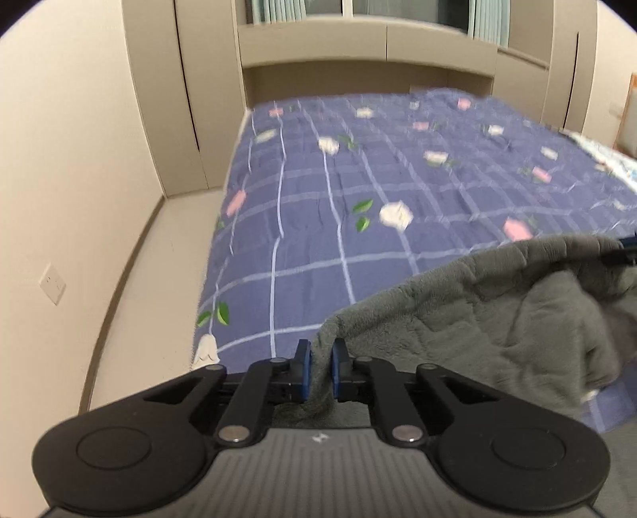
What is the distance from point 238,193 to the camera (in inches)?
17.41

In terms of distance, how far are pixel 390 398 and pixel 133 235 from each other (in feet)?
4.466

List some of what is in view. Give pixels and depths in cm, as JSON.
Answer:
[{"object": "bed", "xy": [358, 247], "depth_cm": 29.8}]

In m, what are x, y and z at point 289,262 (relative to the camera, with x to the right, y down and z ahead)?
(-0.031, -0.013, 0.288)

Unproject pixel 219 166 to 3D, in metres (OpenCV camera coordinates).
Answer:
(-0.535, -0.575, 1.414)

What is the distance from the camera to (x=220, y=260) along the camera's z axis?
13.11 inches

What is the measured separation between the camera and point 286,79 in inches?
51.43

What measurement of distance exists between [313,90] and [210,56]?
58.7 centimetres

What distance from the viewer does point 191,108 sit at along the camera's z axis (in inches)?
46.00

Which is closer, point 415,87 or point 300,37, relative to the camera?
point 300,37

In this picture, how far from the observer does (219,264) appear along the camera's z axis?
0.327m

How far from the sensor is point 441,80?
131.9cm

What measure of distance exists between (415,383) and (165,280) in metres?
1.174

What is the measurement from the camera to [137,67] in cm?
94.0

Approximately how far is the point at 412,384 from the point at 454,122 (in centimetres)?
78.2

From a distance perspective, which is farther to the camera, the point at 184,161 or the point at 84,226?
the point at 184,161

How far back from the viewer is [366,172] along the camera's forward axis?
1.381 ft

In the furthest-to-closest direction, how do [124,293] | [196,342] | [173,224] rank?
1. [173,224]
2. [124,293]
3. [196,342]
